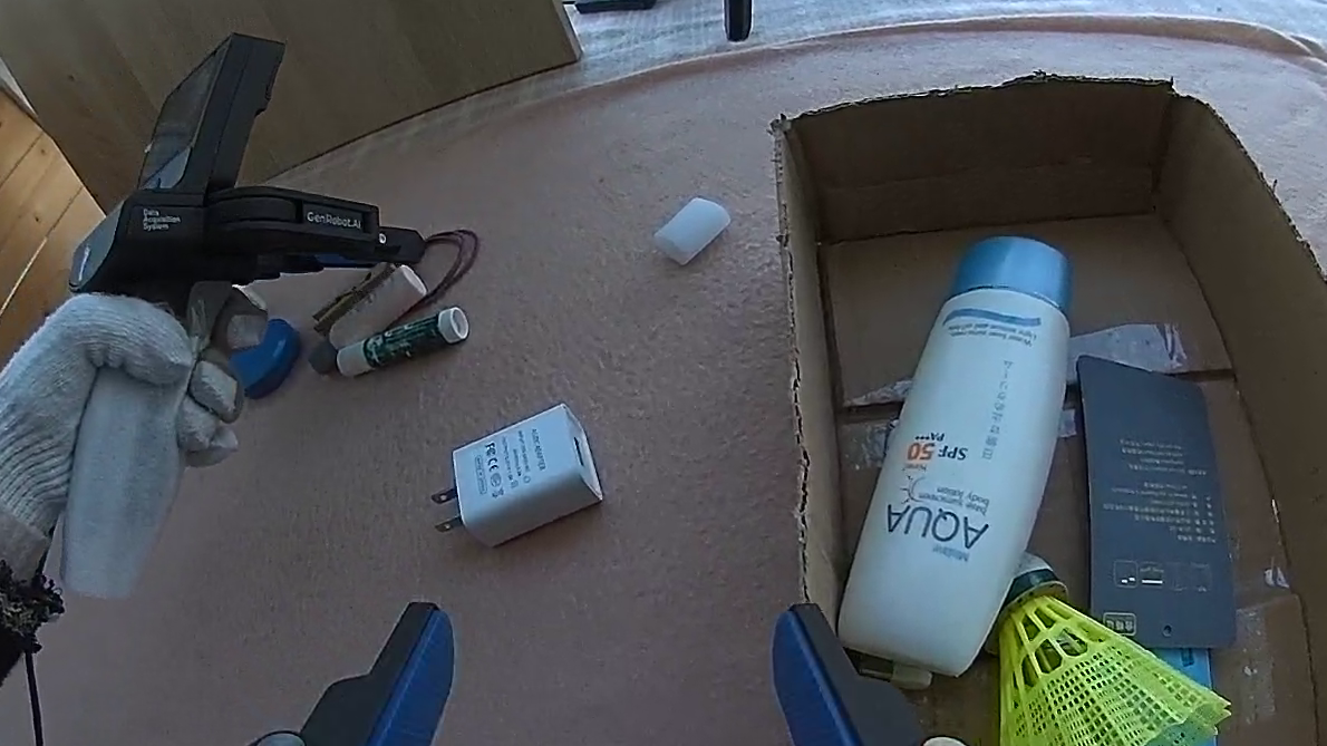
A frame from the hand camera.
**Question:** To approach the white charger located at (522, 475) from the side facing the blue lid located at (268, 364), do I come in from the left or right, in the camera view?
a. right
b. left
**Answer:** b

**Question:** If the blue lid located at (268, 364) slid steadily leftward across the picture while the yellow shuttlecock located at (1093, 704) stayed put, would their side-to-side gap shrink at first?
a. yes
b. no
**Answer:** b

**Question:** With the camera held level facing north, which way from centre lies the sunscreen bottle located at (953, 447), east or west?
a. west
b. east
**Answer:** b

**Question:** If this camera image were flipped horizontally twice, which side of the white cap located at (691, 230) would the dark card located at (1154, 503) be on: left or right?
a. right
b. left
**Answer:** a

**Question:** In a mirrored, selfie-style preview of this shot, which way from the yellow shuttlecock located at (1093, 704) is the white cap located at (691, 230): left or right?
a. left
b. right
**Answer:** b

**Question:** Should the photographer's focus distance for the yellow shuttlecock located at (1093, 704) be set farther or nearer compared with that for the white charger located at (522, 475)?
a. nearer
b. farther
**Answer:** a

